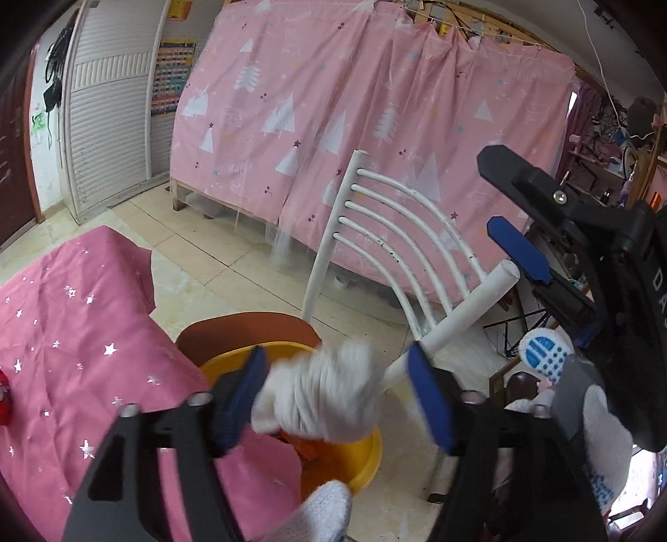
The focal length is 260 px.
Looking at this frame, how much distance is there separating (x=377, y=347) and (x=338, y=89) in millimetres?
1231

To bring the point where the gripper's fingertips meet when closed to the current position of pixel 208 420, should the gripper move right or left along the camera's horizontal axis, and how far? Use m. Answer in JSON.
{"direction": "left", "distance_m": 0.039}

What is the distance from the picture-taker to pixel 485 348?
55.07 inches

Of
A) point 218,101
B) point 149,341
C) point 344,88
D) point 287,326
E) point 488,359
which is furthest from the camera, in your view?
point 488,359

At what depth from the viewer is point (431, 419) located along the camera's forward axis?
0.079 m

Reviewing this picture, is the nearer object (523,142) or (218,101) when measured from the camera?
(523,142)

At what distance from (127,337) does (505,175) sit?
0.281m

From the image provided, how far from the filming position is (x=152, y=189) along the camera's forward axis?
1.705 meters

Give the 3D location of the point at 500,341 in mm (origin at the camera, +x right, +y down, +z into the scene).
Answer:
(1147, 398, 1476)

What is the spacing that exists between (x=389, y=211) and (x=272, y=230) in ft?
2.039

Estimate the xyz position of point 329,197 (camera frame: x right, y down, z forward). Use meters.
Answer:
(-0.024, -0.385, 1.096)

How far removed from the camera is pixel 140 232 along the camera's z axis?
131.5 cm

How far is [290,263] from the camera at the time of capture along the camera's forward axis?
1373 millimetres

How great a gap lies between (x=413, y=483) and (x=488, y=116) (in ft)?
4.971

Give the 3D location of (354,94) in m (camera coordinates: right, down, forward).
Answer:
(0.085, -0.819, 0.882)

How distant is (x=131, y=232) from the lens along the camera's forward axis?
1.297m

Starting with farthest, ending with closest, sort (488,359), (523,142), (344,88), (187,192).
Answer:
(187,192) → (488,359) → (344,88) → (523,142)

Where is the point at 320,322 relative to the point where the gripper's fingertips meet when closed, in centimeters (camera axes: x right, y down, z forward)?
(-6.7, 15.3, 109.4)

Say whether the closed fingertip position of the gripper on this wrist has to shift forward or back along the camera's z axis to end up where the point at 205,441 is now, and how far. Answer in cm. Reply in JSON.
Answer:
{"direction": "back", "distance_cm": 7.7}

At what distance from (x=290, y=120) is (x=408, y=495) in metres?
1.699

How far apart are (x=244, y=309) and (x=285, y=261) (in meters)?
0.346

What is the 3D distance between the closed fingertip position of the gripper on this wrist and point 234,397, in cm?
6.4

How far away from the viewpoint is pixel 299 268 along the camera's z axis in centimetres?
139.0

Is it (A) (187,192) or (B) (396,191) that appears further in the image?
(A) (187,192)

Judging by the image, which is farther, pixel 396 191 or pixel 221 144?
pixel 221 144

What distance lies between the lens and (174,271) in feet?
3.901

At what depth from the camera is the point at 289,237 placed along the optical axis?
1.257 m
